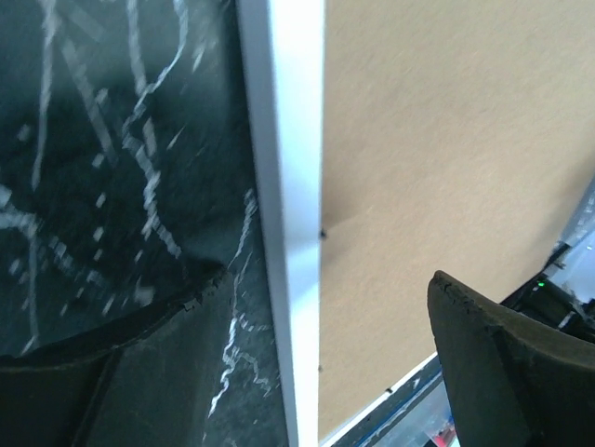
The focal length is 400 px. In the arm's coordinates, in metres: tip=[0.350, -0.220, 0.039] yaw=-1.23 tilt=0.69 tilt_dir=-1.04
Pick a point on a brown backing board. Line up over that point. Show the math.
Brown backing board: pixel (482, 88)
Where the gripper would land: (308, 256)
Offset right in the image ≈ 0.101 m
Offset up in the image ≈ 0.037 m
Image right, in the arm's axes = (cos(yaw), sin(yaw)) = (cos(-1.23), sin(-1.23)) = (0.334, -0.942)
Image up, in the arm's axes = (-sin(yaw), cos(yaw)) = (0.942, 0.334)
Move = offset right × image right + offset up × image up = 0.101 × (0.334, -0.942) + 0.037 × (0.942, 0.334) = (0.069, -0.083) m
Target = tip + move = (0.350, -0.220) + (0.069, -0.083) = (0.419, -0.303) m
Distance to move = √(0.069² + (-0.083)²) = 0.108 m
Lined up to begin with (within 0.02 m)? 0.108 ≥ 0.02, so no
